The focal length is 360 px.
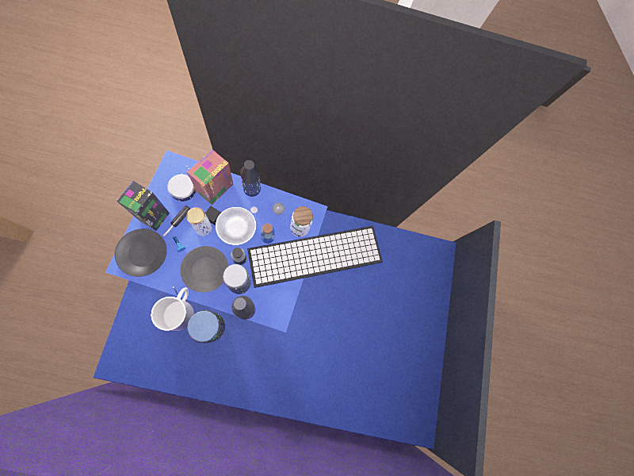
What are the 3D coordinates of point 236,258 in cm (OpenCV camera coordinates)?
(-24.1, 6.1, 107.0)

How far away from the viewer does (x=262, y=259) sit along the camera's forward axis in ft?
3.77

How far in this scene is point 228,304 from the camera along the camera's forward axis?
1116 millimetres

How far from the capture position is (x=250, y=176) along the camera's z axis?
1.08m

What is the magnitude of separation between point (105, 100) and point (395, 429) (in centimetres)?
236.8

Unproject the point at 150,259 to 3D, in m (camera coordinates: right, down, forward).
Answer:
(-0.522, 0.068, 1.116)

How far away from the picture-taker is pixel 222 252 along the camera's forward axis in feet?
3.72

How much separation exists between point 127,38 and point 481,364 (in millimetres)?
2703

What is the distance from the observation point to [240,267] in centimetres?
99.9

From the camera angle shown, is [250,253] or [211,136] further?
[211,136]

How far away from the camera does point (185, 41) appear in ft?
3.49

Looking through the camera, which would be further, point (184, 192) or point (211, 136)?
point (211, 136)

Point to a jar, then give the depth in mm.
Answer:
(237, 278), 990 mm

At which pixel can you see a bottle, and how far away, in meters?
(267, 233), 1.091 meters

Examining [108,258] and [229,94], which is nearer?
[229,94]

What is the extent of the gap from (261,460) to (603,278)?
251.2cm

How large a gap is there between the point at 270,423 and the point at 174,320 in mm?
435

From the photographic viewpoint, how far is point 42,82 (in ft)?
7.10

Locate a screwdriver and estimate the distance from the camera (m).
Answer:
[177,219], 1.141 m

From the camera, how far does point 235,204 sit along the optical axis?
1202 millimetres

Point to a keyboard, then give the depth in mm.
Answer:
[313, 256], 1172 mm
